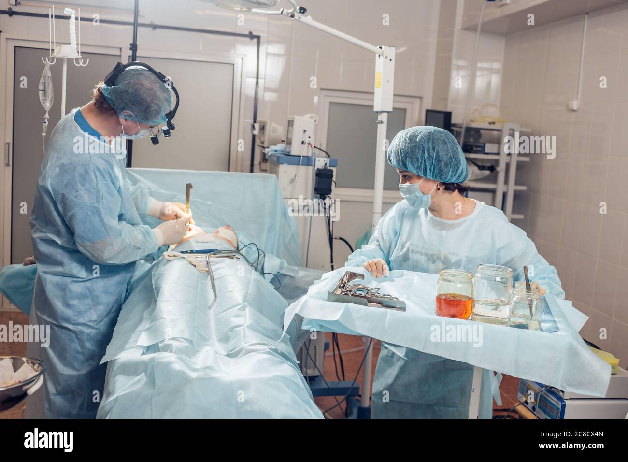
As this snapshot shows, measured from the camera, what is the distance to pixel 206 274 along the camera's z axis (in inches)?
82.6

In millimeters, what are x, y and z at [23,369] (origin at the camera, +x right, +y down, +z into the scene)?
(-782, 374, 1557)

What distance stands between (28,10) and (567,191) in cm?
372

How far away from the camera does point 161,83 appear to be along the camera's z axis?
77.8 inches

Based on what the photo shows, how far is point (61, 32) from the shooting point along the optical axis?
12.9 ft

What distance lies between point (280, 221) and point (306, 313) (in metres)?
1.39

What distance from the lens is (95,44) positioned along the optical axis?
4000 millimetres

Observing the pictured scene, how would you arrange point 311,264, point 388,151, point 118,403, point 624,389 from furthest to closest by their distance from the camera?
point 311,264 → point 624,389 → point 388,151 → point 118,403

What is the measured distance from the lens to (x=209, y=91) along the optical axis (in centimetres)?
429

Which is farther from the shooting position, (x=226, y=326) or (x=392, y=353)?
(x=392, y=353)

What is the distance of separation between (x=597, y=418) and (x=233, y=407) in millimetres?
1857

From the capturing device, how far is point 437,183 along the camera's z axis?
78.5 inches

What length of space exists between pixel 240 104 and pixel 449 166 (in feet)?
8.81

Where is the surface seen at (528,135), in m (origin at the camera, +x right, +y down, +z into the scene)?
(1.47, -0.66, 3.96)

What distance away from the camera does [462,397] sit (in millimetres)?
2014

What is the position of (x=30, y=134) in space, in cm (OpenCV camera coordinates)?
(-199, -68, 407)

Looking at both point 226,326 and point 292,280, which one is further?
point 292,280

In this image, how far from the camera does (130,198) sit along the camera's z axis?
6.83 feet

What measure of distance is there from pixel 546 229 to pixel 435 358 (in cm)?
216

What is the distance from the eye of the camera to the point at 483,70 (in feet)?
14.3

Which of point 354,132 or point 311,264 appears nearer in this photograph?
point 311,264

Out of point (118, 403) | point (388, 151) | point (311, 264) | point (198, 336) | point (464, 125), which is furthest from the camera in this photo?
point (464, 125)

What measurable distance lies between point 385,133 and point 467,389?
1.06m
